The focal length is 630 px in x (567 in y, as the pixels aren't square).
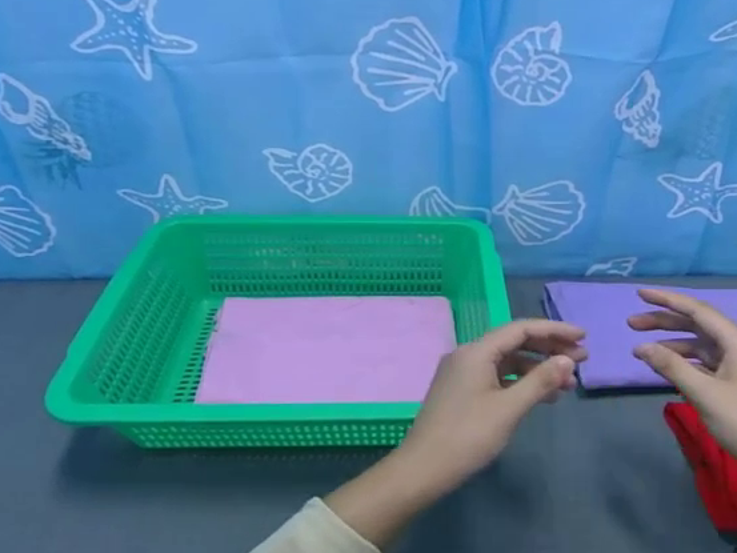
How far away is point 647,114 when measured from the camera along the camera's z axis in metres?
0.56

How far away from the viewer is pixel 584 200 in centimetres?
64.4

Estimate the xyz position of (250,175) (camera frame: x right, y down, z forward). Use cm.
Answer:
(-11.9, -11.5, 65.8)

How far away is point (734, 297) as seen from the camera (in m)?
0.65

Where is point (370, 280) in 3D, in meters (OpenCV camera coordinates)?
(0.004, 0.004, 0.722)

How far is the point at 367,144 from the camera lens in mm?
628

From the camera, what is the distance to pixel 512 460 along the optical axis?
1.814 feet

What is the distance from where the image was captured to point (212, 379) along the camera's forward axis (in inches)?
23.71

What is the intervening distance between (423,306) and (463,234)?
0.09 m

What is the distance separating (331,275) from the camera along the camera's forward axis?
0.73 meters

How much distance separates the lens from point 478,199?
2.119ft

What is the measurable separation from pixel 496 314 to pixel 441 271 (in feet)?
0.47

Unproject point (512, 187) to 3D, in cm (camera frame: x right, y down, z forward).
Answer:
(15.2, -10.4, 64.6)

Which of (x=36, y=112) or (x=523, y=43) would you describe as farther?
(x=36, y=112)

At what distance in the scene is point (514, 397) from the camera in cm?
37.4

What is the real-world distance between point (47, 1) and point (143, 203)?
0.758 feet

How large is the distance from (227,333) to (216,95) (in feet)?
0.82

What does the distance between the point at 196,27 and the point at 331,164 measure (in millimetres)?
189

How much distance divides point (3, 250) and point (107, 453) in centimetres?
31.8
